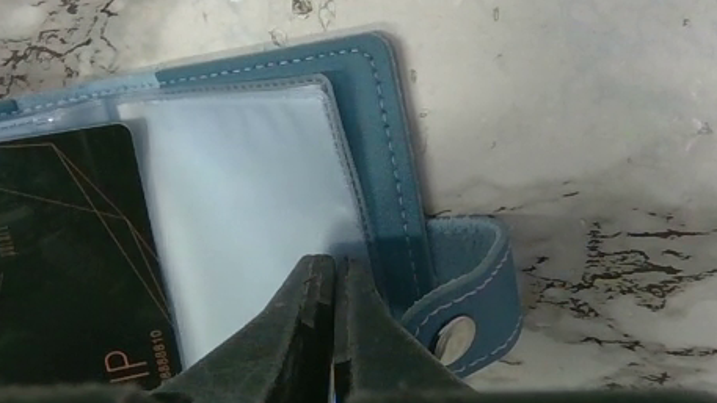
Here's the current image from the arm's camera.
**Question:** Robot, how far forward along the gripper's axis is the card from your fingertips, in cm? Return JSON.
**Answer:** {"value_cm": 2.2}

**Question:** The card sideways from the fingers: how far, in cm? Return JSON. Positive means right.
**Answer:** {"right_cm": -7.7}

